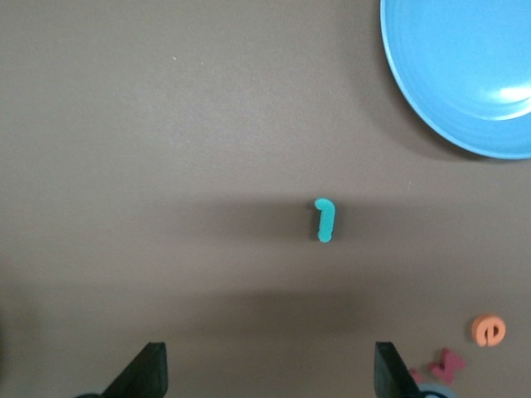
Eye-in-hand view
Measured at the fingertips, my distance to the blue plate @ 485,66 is 9.9 inches.
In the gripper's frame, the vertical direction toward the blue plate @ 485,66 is up.
